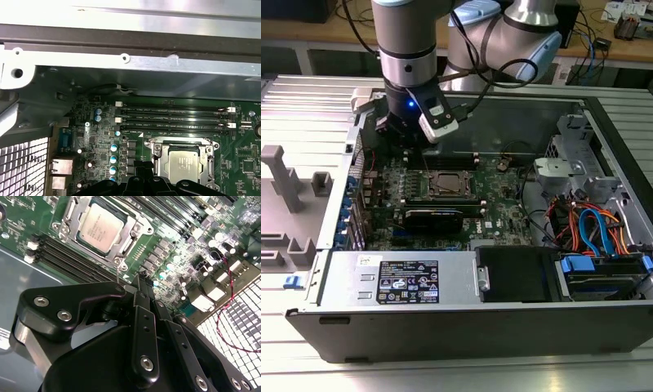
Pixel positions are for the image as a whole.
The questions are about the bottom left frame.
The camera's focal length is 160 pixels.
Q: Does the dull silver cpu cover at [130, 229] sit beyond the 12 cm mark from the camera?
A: Yes.
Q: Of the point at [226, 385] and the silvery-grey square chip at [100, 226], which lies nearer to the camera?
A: The point at [226, 385].
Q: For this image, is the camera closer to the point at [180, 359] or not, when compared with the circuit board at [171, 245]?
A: Yes.
